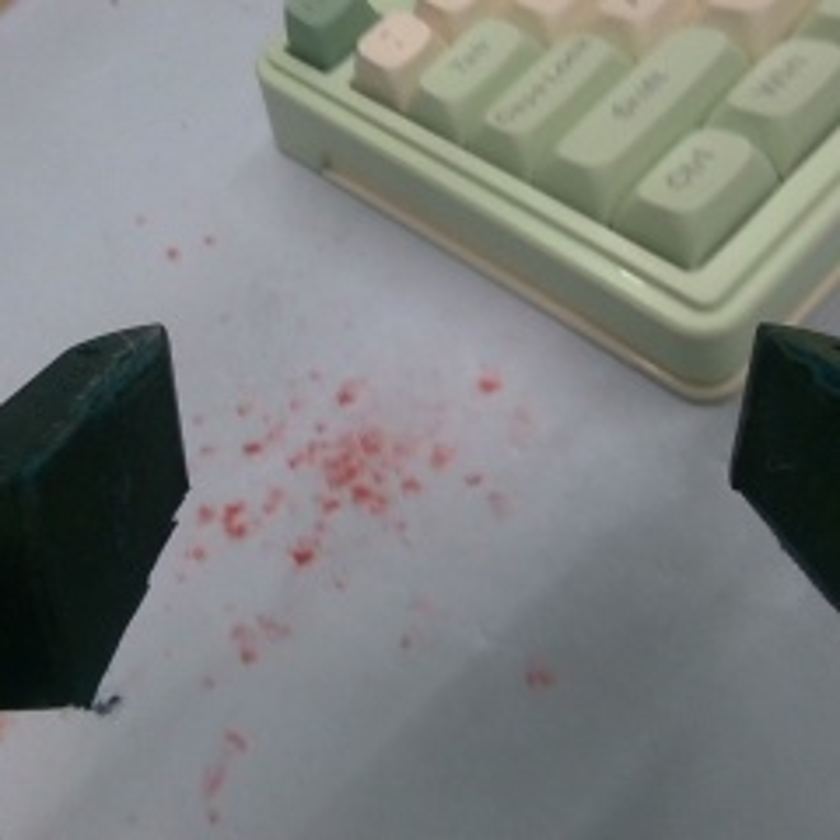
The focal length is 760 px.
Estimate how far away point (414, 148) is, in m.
0.16
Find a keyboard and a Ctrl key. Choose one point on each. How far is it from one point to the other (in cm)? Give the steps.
Keyboard: pixel (659, 155), depth ≈ 13.3 cm
Ctrl key: pixel (712, 183), depth ≈ 12.2 cm
Difference in the image plane ≈ 1.0 cm
Depth difference = 13.3 - 12.2 = 1.1 cm
Distance = sqrt(difference in the image plane^2 + depth difference^2) = sqrt(1.0^2 + 1.1^2) = 1.5 cm
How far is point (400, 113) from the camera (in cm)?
16.5
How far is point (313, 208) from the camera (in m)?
0.20
